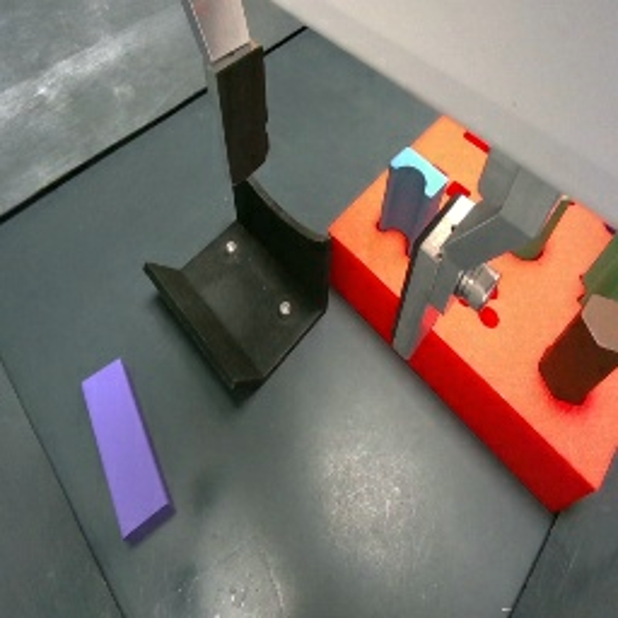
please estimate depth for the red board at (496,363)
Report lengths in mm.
267 mm.

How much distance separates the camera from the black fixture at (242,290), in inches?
13.6 in.

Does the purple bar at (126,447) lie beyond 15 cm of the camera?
Yes.

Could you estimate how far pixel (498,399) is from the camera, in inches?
10.2 in.

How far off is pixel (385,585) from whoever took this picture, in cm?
25.0 cm.

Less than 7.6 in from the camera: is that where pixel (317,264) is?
No.

